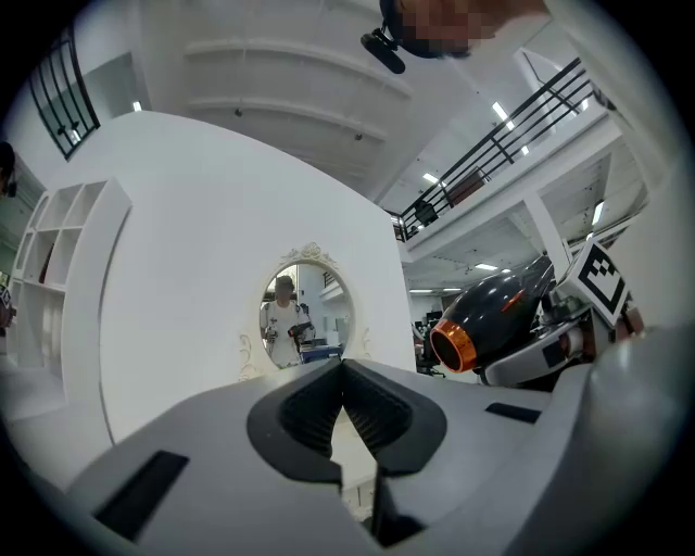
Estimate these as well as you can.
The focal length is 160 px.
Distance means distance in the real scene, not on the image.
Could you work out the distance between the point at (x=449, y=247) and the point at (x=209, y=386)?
About 12.3 ft
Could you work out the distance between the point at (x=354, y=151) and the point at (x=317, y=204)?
About 14.5 ft
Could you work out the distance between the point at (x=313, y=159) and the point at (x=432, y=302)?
About 21.1 ft
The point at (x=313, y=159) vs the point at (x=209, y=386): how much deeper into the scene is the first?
About 12.3 ft
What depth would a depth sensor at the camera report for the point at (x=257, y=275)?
About 2.3 ft
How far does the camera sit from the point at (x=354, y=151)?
About 13.3 ft
